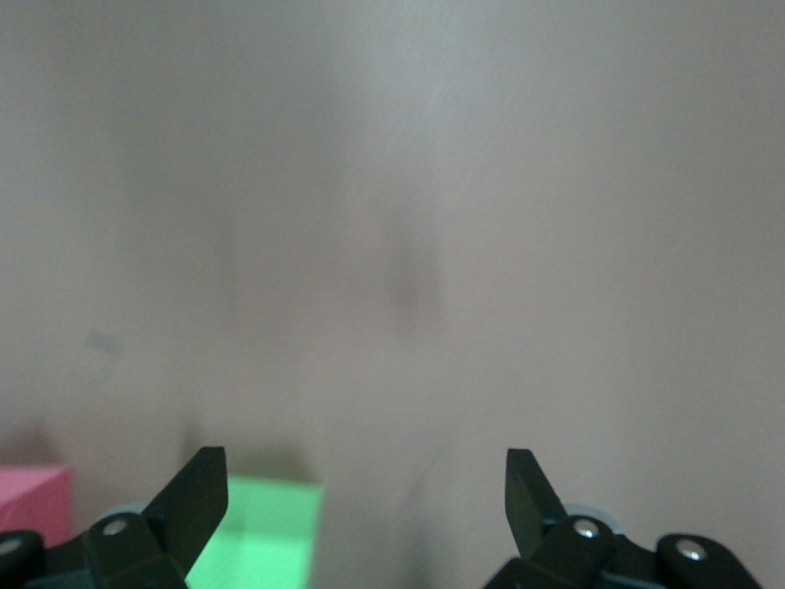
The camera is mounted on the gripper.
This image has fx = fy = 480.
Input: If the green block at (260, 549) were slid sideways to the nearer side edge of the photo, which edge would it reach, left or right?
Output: left
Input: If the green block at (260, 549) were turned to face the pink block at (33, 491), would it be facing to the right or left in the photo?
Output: left
